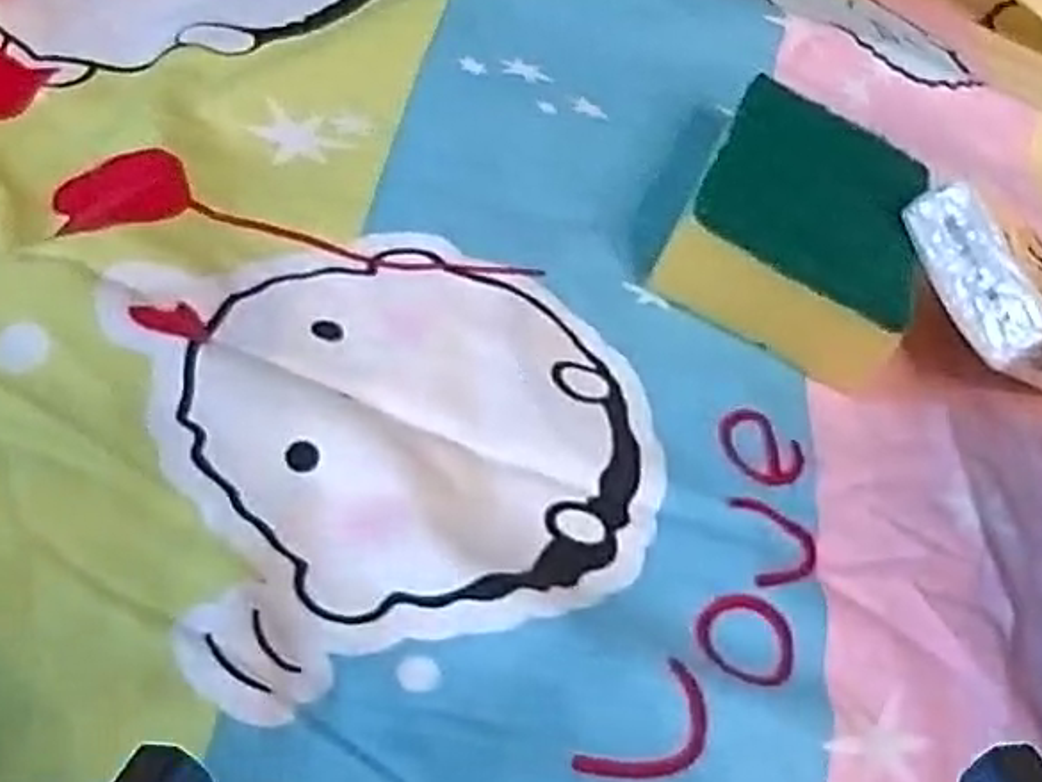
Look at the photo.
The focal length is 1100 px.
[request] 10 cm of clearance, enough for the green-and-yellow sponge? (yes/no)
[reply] yes
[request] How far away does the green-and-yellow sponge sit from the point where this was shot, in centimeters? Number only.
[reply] 27
